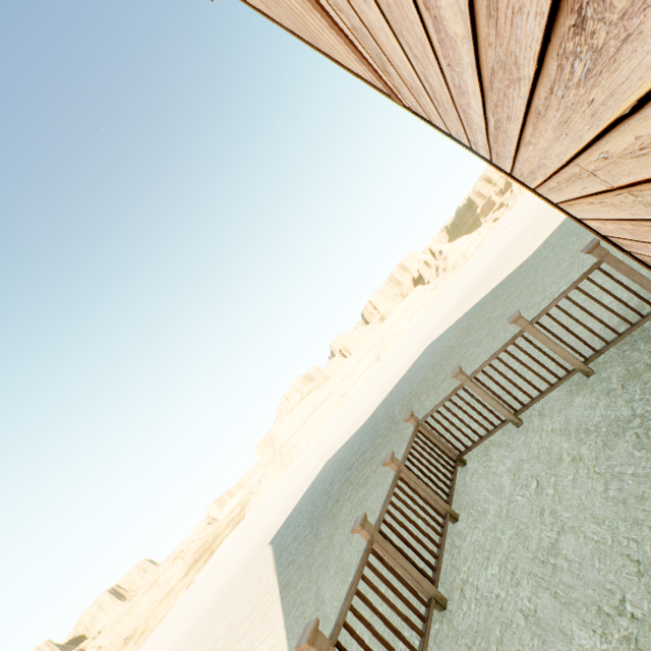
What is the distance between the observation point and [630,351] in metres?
3.37

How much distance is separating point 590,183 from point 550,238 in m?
12.3

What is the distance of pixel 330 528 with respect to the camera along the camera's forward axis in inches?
330

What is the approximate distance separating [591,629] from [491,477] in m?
2.02

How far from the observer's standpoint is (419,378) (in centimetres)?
1393

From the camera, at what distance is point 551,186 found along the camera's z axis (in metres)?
2.68

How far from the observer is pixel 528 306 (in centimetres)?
782

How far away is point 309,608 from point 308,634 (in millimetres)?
4345

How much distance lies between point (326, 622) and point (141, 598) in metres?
106

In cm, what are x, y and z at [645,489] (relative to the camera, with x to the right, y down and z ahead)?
(214, 110, 218)

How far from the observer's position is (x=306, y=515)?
12922 millimetres

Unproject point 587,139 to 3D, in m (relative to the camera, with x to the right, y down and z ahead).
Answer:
(1.06, -0.75, 1.32)

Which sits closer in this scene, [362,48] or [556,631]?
[556,631]

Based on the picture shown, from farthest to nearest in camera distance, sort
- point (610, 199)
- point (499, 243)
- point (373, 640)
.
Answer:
point (499, 243), point (373, 640), point (610, 199)

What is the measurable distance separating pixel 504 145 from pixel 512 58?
61.3 inches

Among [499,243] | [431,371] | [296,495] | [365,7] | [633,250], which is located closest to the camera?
[365,7]

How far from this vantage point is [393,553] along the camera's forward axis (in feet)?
10.0

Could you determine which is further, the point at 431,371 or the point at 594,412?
the point at 431,371

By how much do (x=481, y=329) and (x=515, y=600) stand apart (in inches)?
360

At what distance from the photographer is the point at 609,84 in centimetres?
88

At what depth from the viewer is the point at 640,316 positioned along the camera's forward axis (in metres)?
3.32

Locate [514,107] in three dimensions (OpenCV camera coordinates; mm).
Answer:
(877, -1014, 1513)

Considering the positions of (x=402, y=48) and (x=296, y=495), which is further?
(x=296, y=495)
